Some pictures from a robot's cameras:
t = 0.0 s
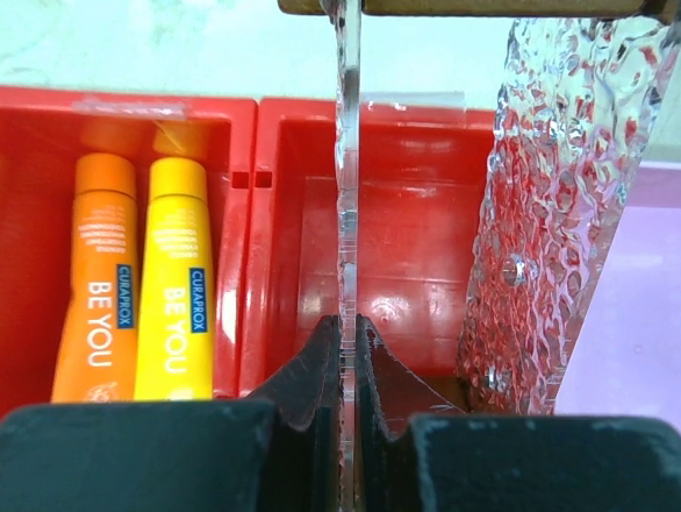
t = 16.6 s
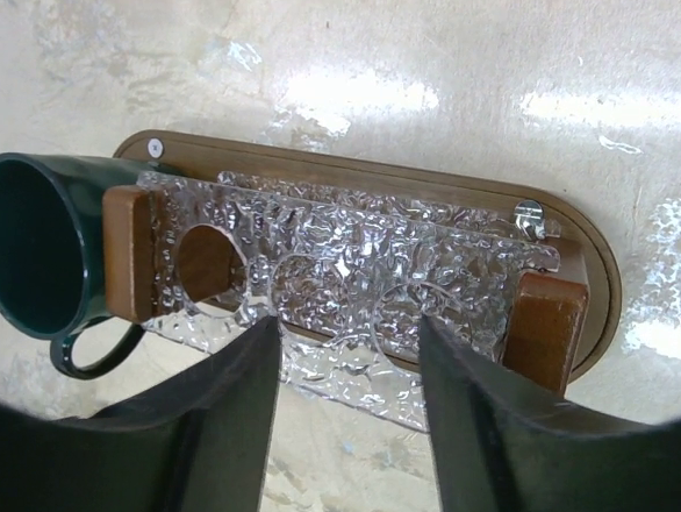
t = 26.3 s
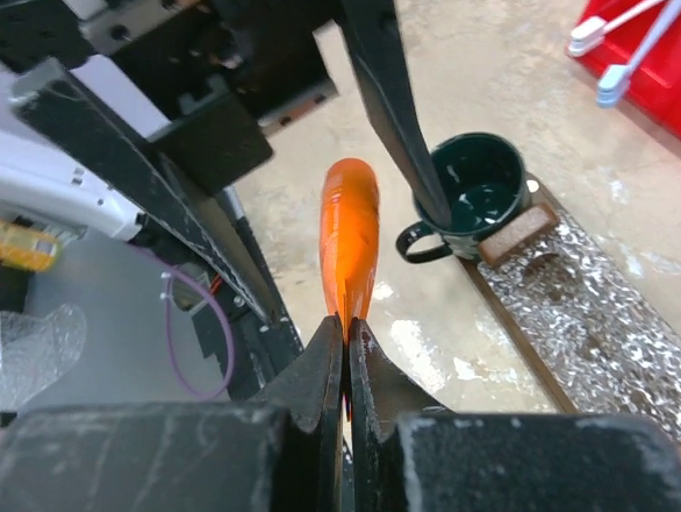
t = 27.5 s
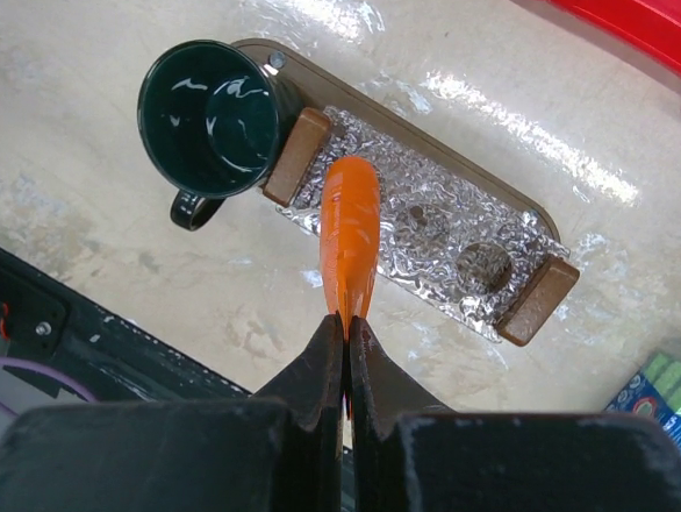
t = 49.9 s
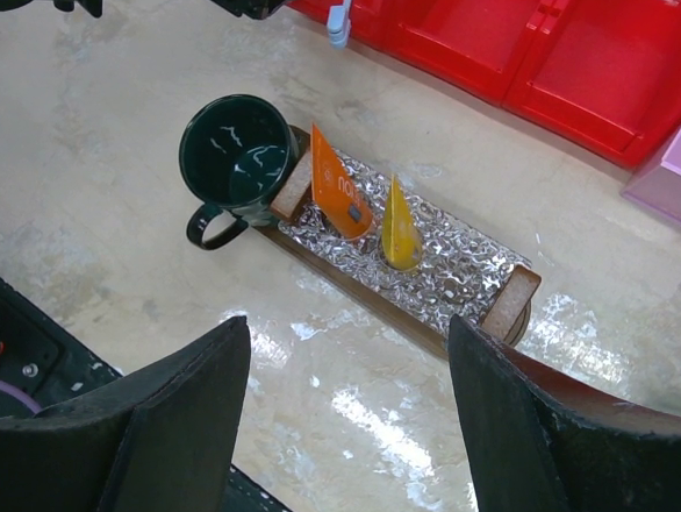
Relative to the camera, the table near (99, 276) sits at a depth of 48cm.
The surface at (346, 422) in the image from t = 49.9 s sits 41cm from the camera.
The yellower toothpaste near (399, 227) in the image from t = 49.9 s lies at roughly 26cm from the camera.
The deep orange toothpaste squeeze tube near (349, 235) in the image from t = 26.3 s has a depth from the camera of 16cm.
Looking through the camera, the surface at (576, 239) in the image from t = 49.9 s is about 39cm away.
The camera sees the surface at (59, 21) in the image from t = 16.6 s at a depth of 34cm.
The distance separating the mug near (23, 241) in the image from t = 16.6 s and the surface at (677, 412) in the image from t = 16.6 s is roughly 35cm.
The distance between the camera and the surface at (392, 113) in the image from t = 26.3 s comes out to 17cm.
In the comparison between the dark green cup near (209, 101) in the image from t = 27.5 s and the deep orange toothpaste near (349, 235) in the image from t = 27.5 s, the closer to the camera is the deep orange toothpaste.
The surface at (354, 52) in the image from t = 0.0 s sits 8cm from the camera.
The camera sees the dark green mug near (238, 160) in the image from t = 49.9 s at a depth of 42cm.
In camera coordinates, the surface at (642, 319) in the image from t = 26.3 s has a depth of 28cm.
